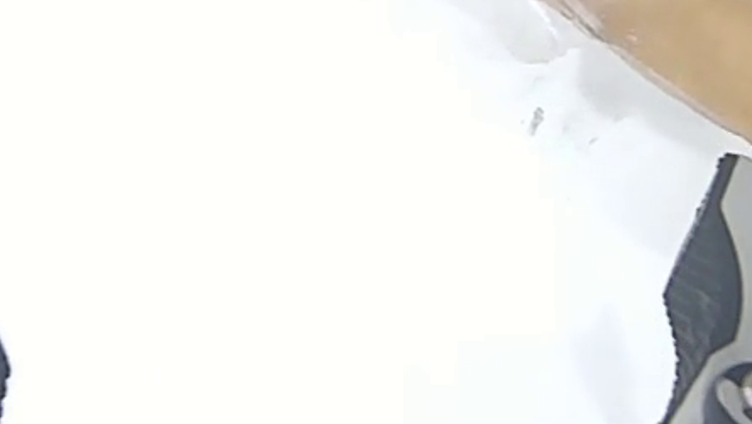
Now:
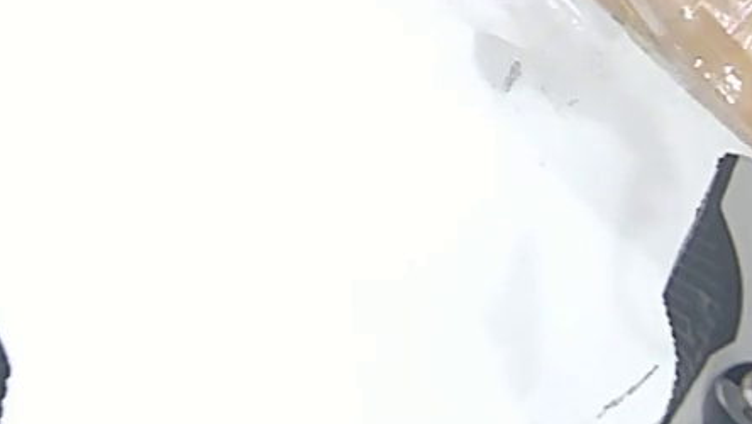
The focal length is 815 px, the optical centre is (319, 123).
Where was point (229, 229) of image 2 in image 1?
[297, 276]
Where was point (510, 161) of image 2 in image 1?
[541, 198]
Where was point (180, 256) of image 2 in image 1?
[255, 303]
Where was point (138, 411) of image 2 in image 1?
out of view
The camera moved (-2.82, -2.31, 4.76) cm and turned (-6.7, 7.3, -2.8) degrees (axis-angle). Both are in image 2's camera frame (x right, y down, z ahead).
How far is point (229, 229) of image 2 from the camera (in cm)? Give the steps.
In image 1: (297, 276)
Lens distortion: small
Corrected for the turn = (297, 276) rotated by (6.7, -7.3, 2.8) degrees = (188, 176)
Parallax in y = 176 - 229 = -53 px
Pixels from centre = 176 - 123 = 53 px
Depth = (focal length × move down - pixels from centre × move ahead) / parallax = (815 × (-2.31) - 53 × 4.76) / (-53) = (-1882.65 - 252.28) / (-53) = -2134.93 / (-53) = 40.3 cm
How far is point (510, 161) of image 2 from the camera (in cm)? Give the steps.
In image 1: (541, 198)
Lens distortion: small
Corrected for the turn = (541, 198) rotated by (6.7, -7.3, 2.8) degrees = (430, 110)
Parallax in x = 430 - 510 = -80 px
Pixels from centre = 430 - 319 = 111 px
Depth = (focal length × move right - pixels from centre × move ahead) / parallax = (815 × (-2.82) - 111 × 4.76) / (-80) = (-2298.3 - 528.36) / (-80) = -2826.66 / (-80) = 35.3 cm
